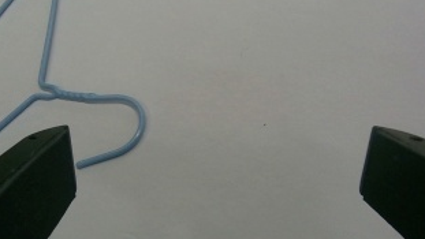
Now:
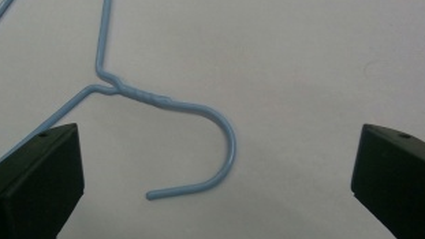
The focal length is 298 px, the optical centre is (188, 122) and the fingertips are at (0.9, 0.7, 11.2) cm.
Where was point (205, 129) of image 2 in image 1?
[122, 112]
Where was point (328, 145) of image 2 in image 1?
[216, 108]
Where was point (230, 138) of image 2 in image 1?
[140, 114]
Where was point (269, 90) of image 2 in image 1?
[170, 77]
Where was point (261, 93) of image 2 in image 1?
[164, 80]
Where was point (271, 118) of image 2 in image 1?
[172, 96]
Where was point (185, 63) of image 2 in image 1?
[107, 69]
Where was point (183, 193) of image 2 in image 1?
[105, 159]
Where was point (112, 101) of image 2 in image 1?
[51, 104]
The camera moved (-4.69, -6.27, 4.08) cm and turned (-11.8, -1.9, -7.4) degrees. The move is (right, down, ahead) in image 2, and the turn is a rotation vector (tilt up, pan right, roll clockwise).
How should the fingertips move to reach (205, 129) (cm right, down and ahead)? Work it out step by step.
Same point in image 1: (122, 112)
Lens distortion: small
With the camera's turn undone = (122, 112) rotated by (11.8, 1.9, 7.4) degrees = (136, 42)
Parallax in y = 42 - 129 = -87 px
Pixels from centre = 42 - 122 = -80 px
Depth = (focal length * move down - pixels from centre * move ahead) / parallax = (298 * (-6.27) - (-80) * 4.08) / (-87) = (-1868.46 - (-326.4)) / (-87) = -1542.06 / (-87) = 17.7 cm
Right of the camera = (x - centre x) * depth / focal length = (205 - 188) * 17.7 / 298 = 1.0 cm
Down from the camera = (y - centre y) * depth / focal length = (129 - 122) * 17.7 / 298 = 0.4 cm
Offset = (right, down, depth) - fingertips = (1.0, 0.4, 17.7) - (0.9, 0.7, 11.2) = (0.1, -0.3, 6.5) cm
Between the fingers? no
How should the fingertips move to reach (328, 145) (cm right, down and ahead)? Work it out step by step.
Same point in image 1: (216, 108)
Lens distortion: small
With the camera's turn undone = (216, 108) rotated by (11.8, 1.9, 7.4) degrees = (233, 50)
Parallax in x = 233 - 328 = -95 px
Pixels from centre = 233 - 188 = 45 px
Depth = (focal length * move right - pixels from centre * move ahead) / parallax = (298 * (-4.69) - 45 * 4.08) / (-95) = (-1397.62 - 183.6) / (-95) = -1581.22 / (-95) = 16.6 cm
Right of the camera = (x - centre x) * depth / focal length = (328 - 188) * 16.6 / 298 = 7.8 cm
Down from the camera = (y - centre y) * depth / focal length = (145 - 122) * 16.6 / 298 = 1.3 cm
Offset = (right, down, depth) - fingertips = (7.8, 1.3, 16.6) - (0.9, 0.7, 11.2) = (6.9, 0.6, 5.4) cm
Between the fingers? no
